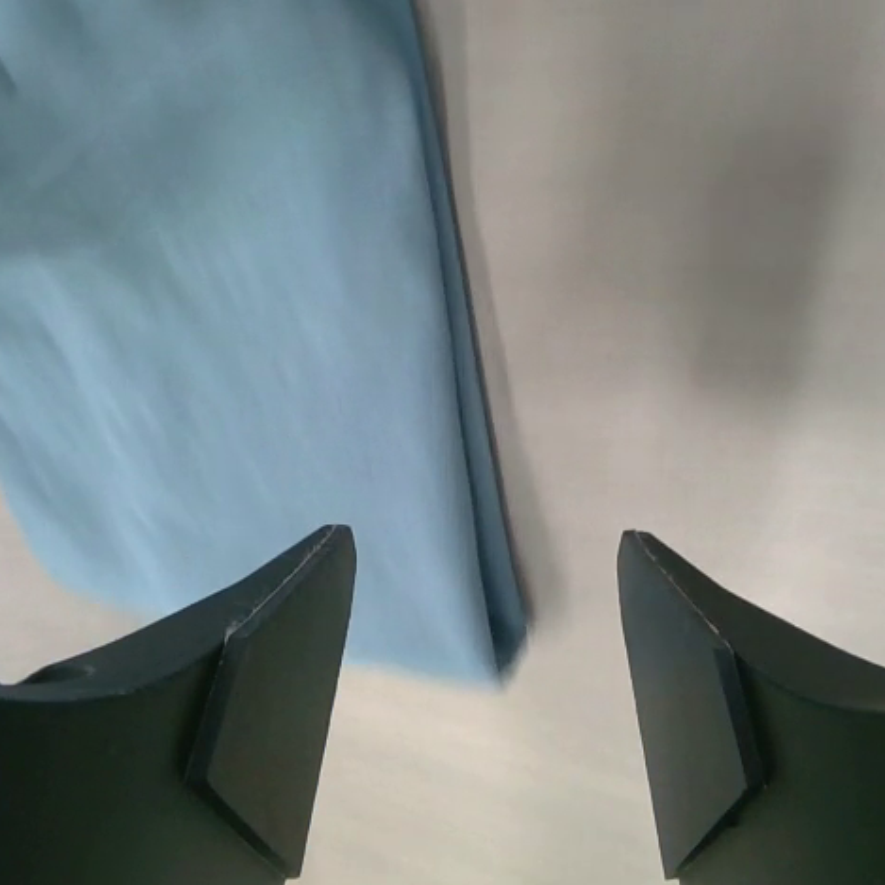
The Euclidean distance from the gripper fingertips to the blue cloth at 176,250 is 5.8 in.
